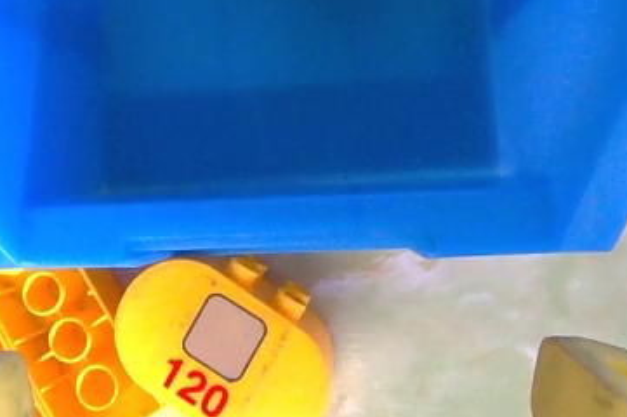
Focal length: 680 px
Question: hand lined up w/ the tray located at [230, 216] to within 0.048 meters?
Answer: Yes.

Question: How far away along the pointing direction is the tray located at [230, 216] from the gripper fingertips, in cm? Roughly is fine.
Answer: 7

